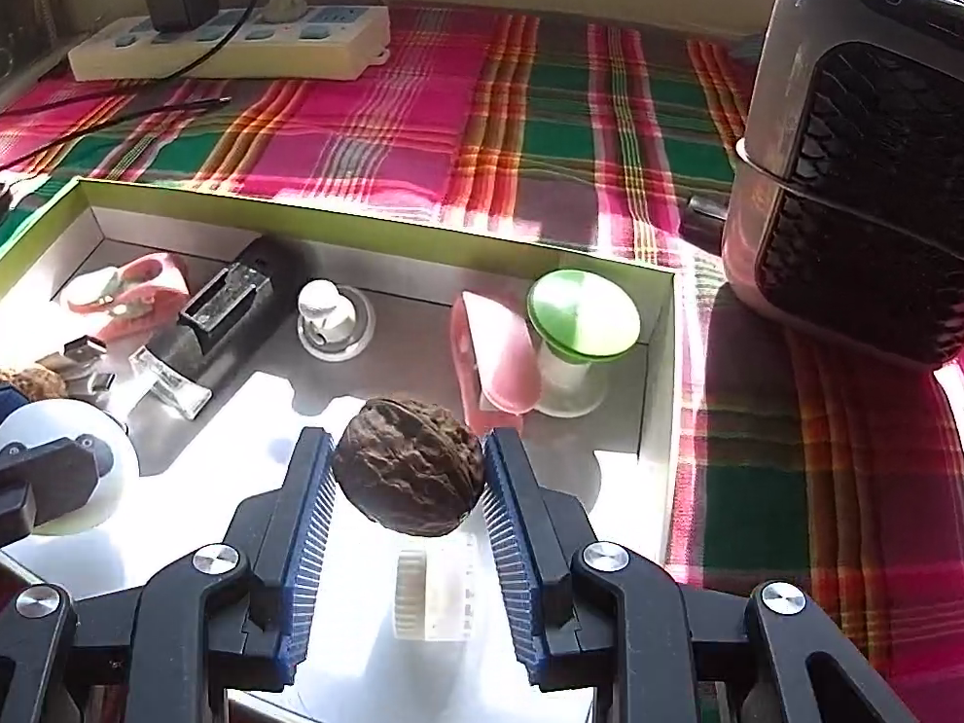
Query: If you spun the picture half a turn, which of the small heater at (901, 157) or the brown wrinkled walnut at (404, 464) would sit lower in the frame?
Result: the small heater
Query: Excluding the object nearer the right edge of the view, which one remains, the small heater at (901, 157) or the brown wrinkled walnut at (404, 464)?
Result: the brown wrinkled walnut
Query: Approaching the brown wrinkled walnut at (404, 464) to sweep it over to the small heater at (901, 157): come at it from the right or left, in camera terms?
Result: left
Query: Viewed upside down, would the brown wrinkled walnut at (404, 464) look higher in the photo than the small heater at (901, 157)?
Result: yes
